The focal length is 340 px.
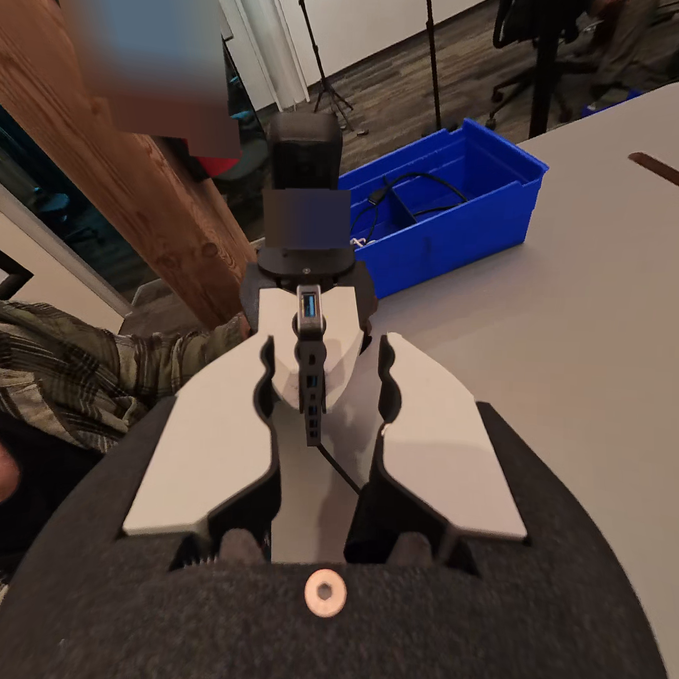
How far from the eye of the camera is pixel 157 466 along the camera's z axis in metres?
0.069

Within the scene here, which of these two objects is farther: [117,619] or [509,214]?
[509,214]

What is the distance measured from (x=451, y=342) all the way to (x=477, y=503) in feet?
1.211

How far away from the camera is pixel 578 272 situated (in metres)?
0.426

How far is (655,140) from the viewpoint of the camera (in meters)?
0.536

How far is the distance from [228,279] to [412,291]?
0.476 meters

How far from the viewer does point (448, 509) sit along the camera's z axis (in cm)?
6.4

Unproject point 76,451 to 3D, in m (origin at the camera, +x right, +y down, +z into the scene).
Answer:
(-0.257, 0.109, 0.309)

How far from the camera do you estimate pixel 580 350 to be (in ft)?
1.184

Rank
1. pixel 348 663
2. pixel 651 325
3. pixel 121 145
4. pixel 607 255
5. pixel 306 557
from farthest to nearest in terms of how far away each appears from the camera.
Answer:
1. pixel 121 145
2. pixel 607 255
3. pixel 651 325
4. pixel 306 557
5. pixel 348 663

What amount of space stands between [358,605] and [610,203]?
608 mm

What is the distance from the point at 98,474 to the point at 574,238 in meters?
0.557

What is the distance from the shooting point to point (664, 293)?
0.374 m

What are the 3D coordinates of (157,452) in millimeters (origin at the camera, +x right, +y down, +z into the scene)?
(-41, 26, 72)

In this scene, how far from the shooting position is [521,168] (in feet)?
1.470

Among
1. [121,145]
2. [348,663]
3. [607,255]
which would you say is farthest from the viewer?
[121,145]

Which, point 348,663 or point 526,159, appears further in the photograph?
point 526,159

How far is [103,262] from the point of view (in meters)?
3.033

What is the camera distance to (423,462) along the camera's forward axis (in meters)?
0.073

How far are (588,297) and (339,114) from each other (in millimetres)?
3866

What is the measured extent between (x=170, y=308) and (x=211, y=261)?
5.626ft

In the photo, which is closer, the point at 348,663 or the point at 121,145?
the point at 348,663

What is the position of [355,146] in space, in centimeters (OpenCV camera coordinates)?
(11.3, -159.3, 291.6)
